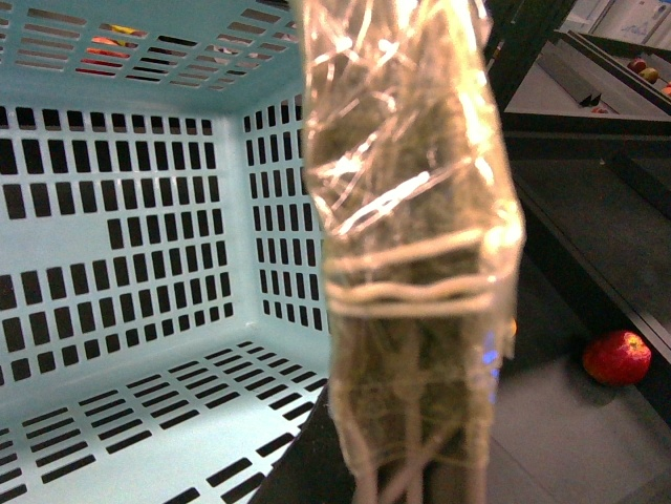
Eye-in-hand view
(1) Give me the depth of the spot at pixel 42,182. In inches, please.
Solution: About 10.3 in.
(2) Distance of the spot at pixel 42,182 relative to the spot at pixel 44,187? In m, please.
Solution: About 0.004 m.
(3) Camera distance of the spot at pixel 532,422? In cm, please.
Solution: About 60.3 cm.
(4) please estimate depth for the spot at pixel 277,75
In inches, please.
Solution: About 10.2 in.
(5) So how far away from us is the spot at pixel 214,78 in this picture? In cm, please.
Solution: About 25.9 cm.
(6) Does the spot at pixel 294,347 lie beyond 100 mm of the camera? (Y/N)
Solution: Y.
